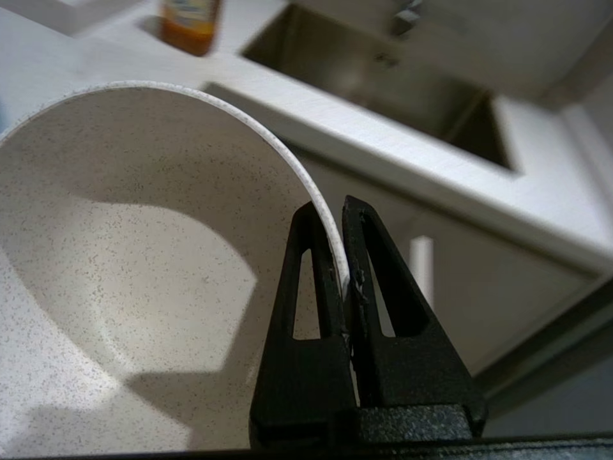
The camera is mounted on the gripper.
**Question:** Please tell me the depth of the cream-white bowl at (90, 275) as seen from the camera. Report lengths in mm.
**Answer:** 181 millimetres

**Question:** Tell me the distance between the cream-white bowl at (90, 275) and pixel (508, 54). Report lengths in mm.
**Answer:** 1144 millimetres

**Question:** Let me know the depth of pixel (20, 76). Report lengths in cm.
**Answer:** 46.7 centimetres

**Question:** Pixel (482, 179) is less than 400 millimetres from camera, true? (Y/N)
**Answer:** N

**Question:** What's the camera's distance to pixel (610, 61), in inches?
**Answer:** 38.2 inches

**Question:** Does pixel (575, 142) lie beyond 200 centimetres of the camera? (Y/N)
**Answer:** N

